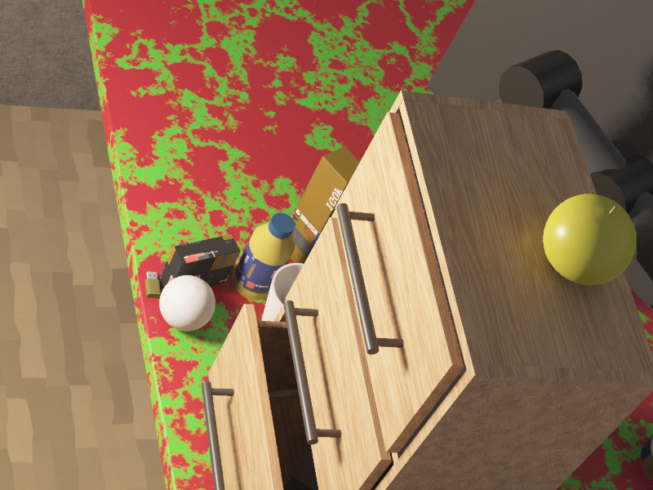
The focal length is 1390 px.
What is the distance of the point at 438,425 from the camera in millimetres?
1191

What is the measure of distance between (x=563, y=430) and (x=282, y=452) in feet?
1.500

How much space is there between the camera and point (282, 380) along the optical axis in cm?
166.0

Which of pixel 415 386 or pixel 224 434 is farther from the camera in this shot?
pixel 224 434

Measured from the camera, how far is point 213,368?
5.315 feet

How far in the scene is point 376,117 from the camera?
6.650 feet

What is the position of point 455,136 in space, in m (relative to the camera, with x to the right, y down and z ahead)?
(0.121, -0.101, 1.298)

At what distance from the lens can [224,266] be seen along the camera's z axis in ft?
5.603

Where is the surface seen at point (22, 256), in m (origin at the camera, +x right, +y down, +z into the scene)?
(-0.621, 0.022, 2.835)

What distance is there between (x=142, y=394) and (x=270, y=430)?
133.2 centimetres

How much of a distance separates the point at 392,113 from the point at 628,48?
1.580 ft

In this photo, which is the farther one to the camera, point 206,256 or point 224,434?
point 206,256

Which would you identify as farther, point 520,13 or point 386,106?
point 386,106

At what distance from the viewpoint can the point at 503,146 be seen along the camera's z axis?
51.68 inches

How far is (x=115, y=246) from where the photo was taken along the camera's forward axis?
2.931m

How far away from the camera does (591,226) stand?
1.182m

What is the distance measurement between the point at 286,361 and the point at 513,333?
500 millimetres
